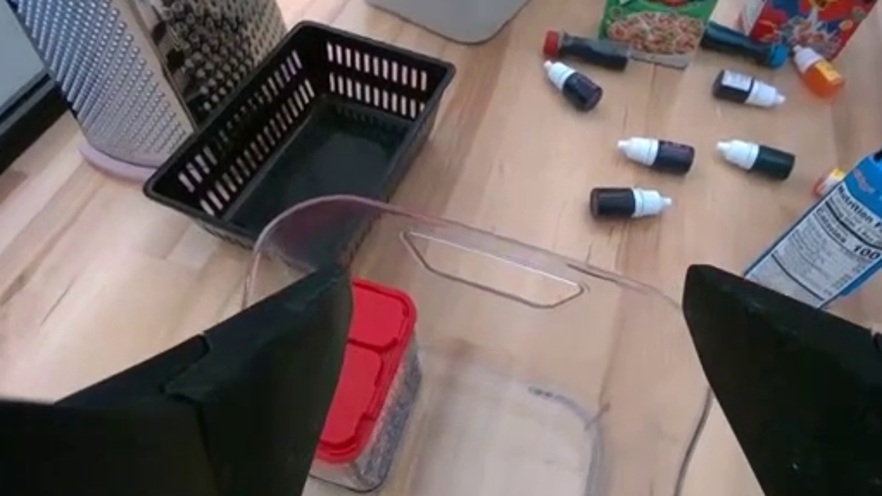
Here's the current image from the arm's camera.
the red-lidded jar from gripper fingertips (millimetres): 114
